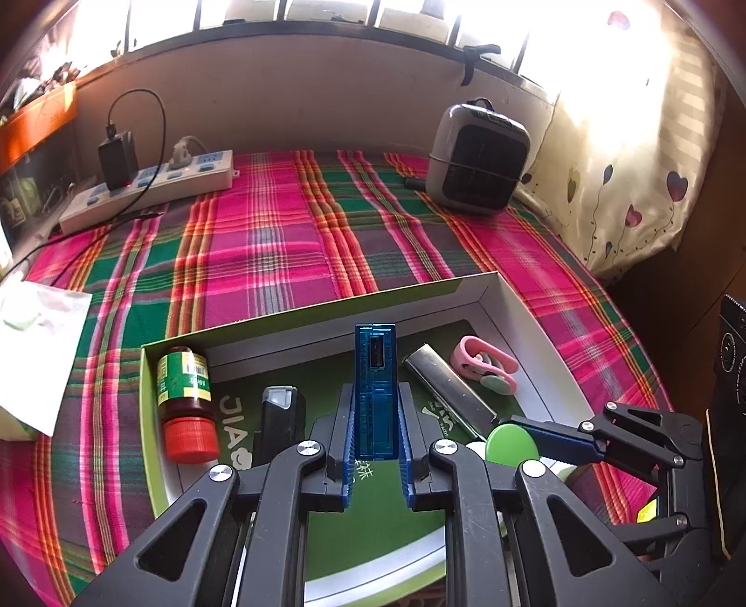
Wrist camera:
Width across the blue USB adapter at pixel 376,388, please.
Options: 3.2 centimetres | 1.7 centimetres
1.7 centimetres
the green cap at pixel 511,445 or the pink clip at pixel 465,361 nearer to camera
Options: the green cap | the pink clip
the green cap
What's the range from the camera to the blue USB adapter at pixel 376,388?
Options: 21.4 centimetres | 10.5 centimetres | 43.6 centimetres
10.5 centimetres
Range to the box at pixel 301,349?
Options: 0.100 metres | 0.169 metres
0.169 metres
